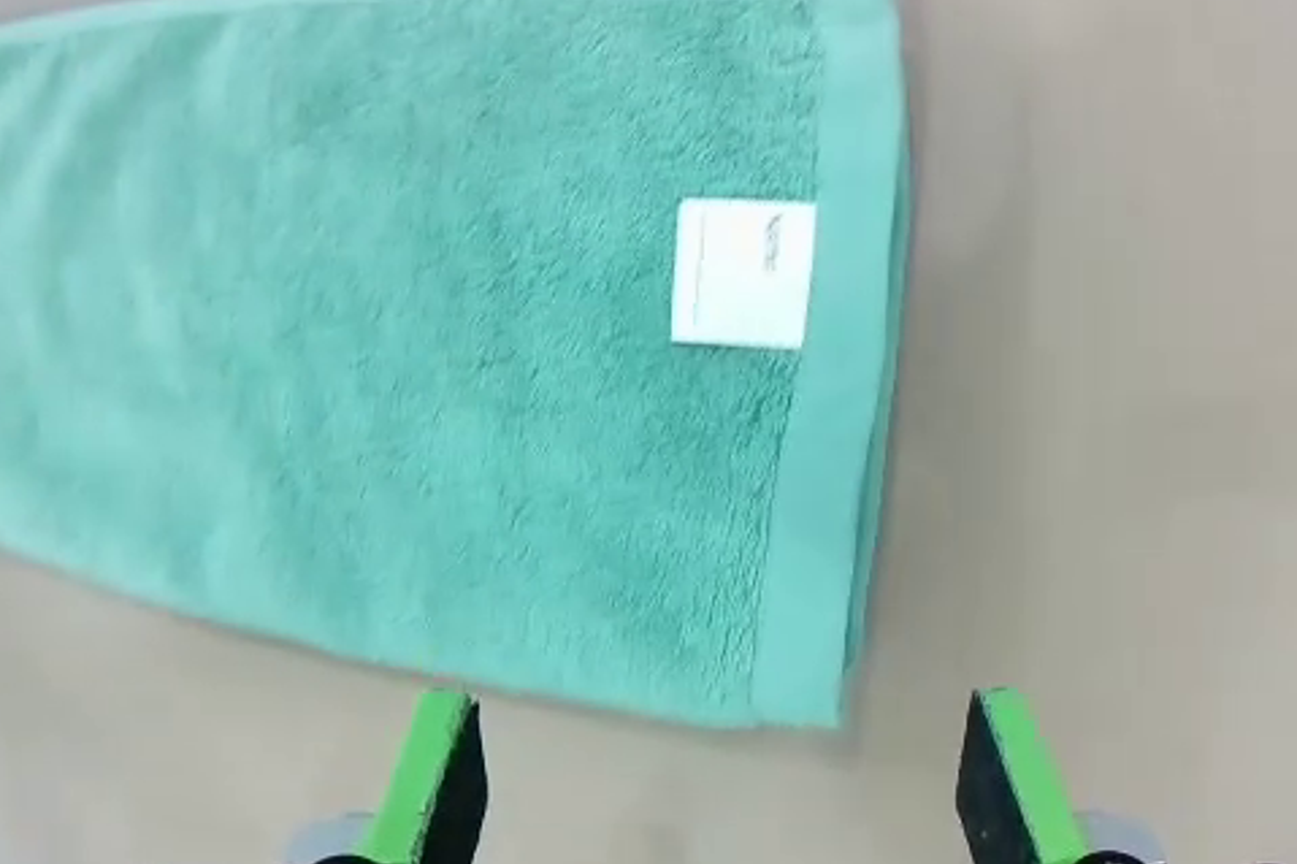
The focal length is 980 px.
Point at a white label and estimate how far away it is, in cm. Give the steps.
Position in the image: (748, 277)
Edges: (740, 344), (747, 198)
Size in the image = sqrt((747 - 740)^2 + (344 - 198)^2) = 146 px
Actual size: about 3.3 cm
Depth = focal length * actual size / size in the image = 980 * 3.3 / 146 = 22.2 cm
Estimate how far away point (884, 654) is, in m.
0.229
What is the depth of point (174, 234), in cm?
24.8
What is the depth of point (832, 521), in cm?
21.8
